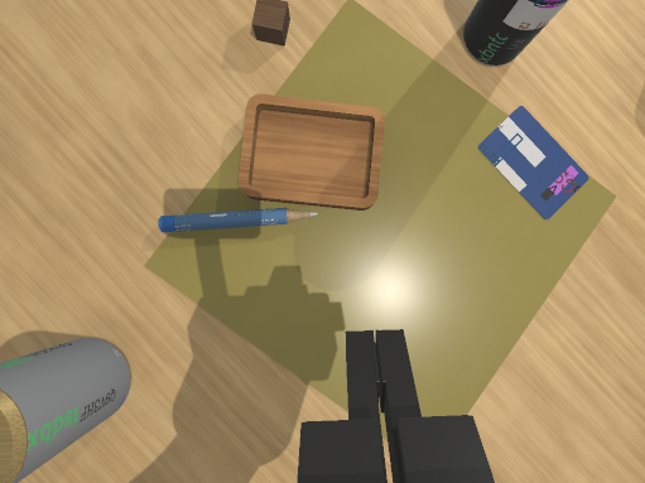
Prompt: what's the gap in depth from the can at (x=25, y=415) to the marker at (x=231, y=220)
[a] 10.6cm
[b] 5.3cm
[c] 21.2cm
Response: a

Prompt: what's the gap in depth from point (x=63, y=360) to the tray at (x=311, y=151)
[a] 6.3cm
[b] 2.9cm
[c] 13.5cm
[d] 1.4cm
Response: a

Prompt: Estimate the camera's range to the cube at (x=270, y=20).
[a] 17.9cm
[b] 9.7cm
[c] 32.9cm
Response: c

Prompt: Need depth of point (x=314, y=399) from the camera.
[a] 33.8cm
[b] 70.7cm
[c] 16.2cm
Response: a

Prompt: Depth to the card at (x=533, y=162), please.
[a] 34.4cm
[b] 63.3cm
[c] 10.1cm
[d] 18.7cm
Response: a

